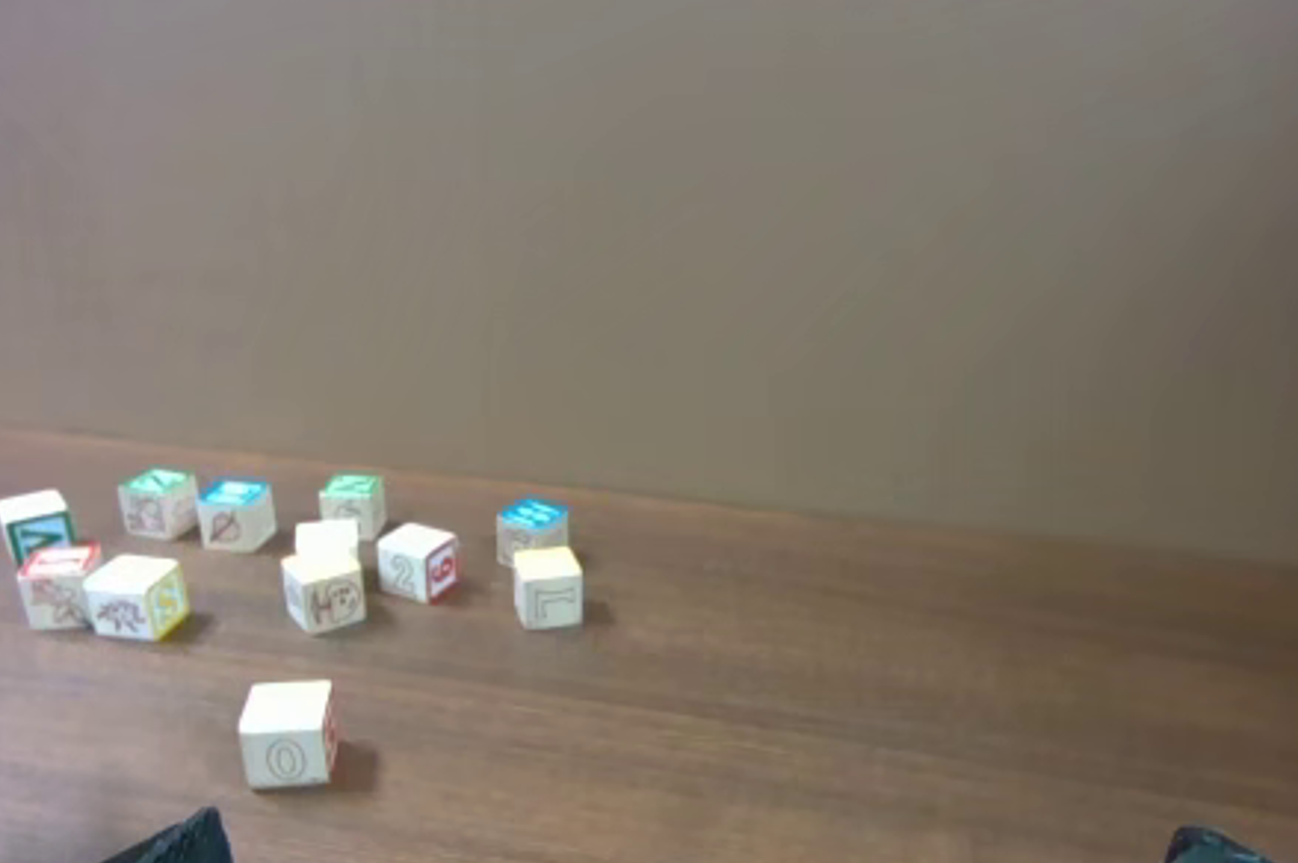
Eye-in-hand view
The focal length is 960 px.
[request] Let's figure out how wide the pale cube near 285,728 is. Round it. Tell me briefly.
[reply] 3 cm or so.
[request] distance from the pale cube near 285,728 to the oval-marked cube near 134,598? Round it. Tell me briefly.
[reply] About 15 cm.
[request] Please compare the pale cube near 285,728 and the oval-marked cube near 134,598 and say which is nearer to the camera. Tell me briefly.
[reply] Going with the pale cube.
